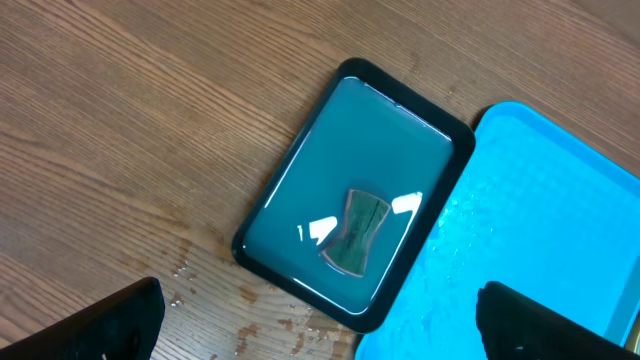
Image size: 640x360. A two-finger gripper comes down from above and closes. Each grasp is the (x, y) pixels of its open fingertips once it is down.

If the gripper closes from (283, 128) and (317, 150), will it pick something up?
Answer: Yes

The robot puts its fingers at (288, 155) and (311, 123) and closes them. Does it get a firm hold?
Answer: No

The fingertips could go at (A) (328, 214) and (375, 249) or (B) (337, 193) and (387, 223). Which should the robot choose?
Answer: B

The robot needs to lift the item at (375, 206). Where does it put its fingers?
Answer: [[335, 204], [386, 227]]

